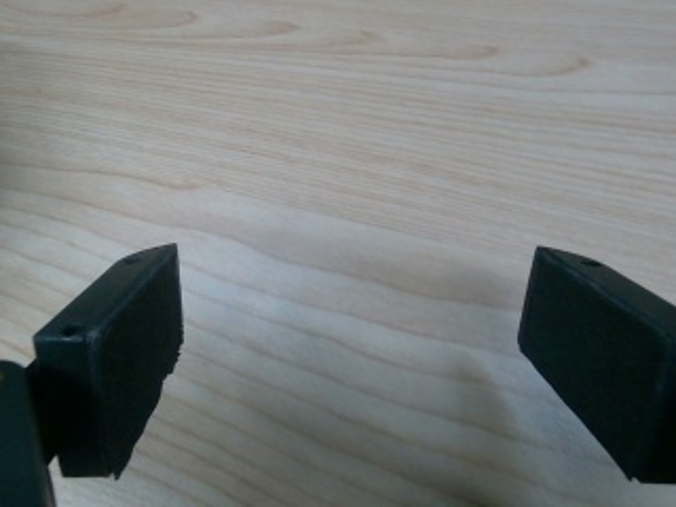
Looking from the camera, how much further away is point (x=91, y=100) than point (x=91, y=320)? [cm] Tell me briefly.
About 11.5 centimetres further away.
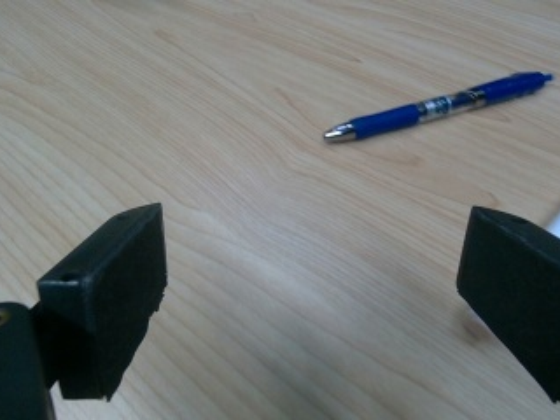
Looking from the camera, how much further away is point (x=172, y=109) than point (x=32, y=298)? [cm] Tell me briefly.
About 7.2 centimetres further away.
